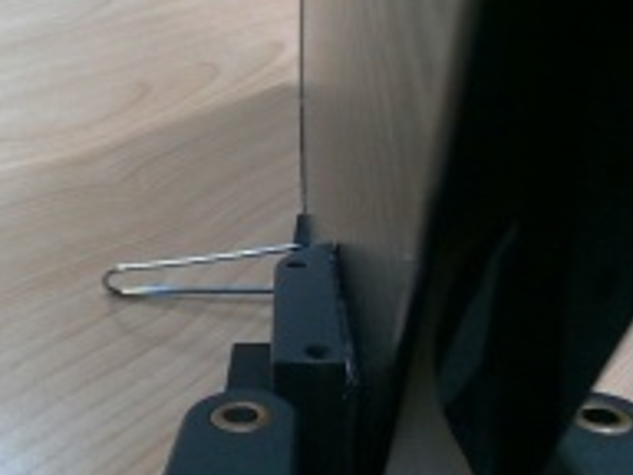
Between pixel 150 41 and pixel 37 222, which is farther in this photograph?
pixel 150 41

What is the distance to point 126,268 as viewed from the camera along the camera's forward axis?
0.864 ft

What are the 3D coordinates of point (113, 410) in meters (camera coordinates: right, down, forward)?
(-0.065, 0.056, 0.224)

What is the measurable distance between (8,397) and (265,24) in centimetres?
25.8

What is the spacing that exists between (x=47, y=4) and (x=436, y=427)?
1.134ft

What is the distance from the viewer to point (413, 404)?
0.206 ft

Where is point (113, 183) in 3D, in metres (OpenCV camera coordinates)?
(-0.082, -0.021, 0.289)

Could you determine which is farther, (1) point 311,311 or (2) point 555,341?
(1) point 311,311

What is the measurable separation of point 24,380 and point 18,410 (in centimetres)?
1.1

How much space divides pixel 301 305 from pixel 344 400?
0.02 metres

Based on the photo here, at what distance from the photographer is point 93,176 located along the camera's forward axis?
0.946 feet

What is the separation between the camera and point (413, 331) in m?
0.06

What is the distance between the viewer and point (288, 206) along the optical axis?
31.3 cm

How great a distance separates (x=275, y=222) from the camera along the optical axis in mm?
304

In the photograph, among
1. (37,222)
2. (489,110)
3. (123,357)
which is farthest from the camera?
(37,222)

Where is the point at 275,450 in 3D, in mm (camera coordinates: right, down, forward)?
(-4, 21, 70)

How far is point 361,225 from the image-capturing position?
87 millimetres

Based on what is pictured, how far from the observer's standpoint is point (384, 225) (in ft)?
0.23

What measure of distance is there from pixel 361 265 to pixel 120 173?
0.743 ft

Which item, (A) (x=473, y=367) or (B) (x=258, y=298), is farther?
(B) (x=258, y=298)

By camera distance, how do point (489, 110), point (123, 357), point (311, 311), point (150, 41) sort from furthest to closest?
point (150, 41) → point (123, 357) → point (311, 311) → point (489, 110)

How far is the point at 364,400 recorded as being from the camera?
0.262ft

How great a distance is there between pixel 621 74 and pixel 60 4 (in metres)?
0.36
